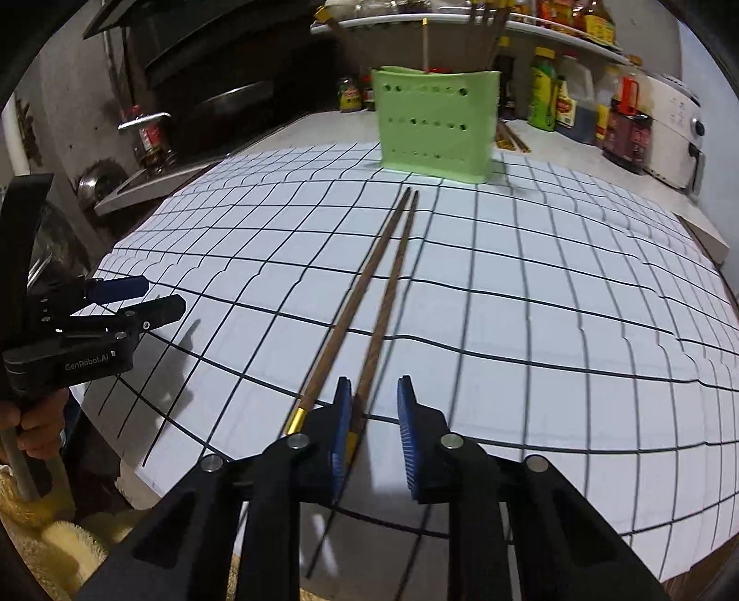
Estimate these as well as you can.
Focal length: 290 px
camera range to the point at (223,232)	26.3 centimeters
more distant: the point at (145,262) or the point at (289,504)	the point at (145,262)
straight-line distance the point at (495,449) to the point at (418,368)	5.8 centimeters
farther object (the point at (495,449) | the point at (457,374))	the point at (457,374)
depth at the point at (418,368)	14.6 centimeters
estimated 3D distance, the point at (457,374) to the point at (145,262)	34.4 centimeters
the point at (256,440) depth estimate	12.7 centimeters
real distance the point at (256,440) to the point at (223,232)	22.6 centimeters
